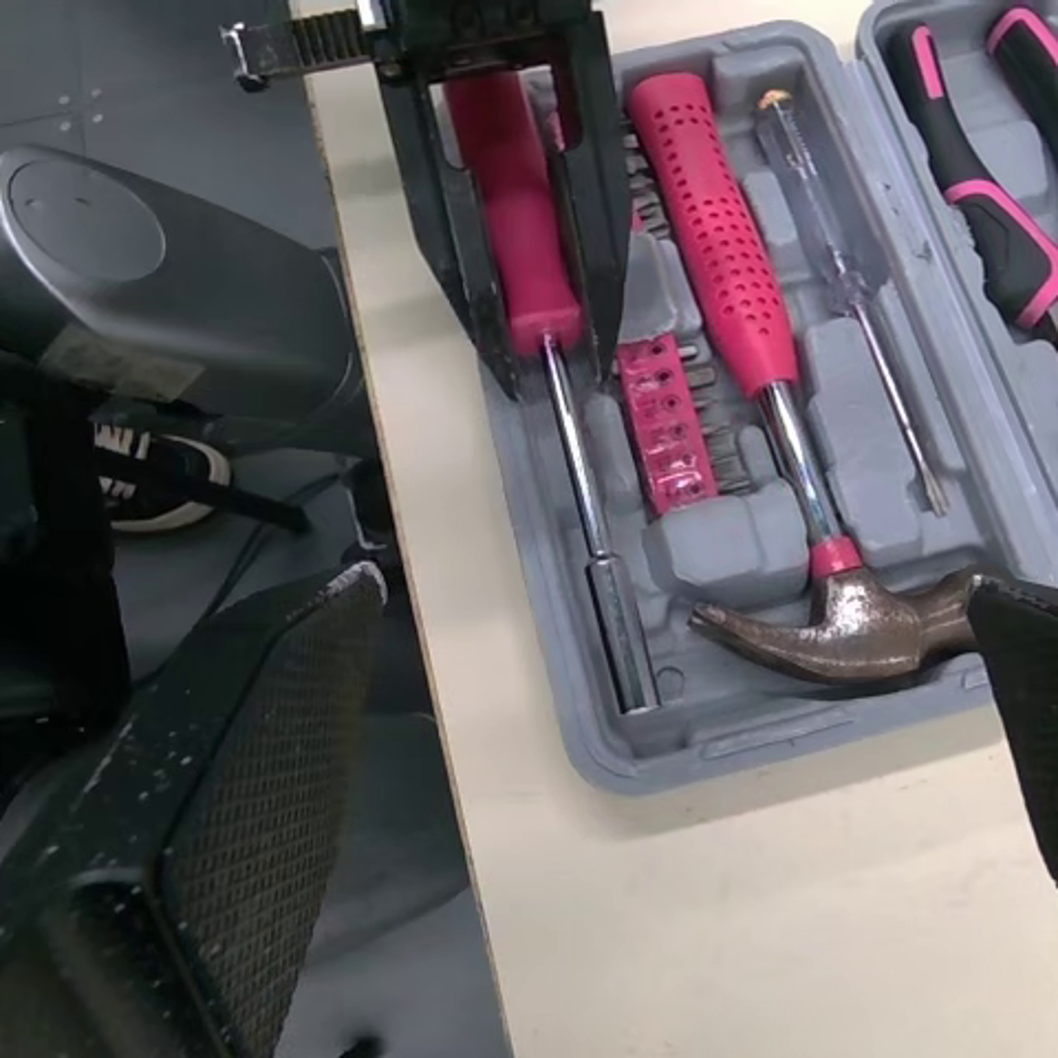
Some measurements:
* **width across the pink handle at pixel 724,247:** 20mm
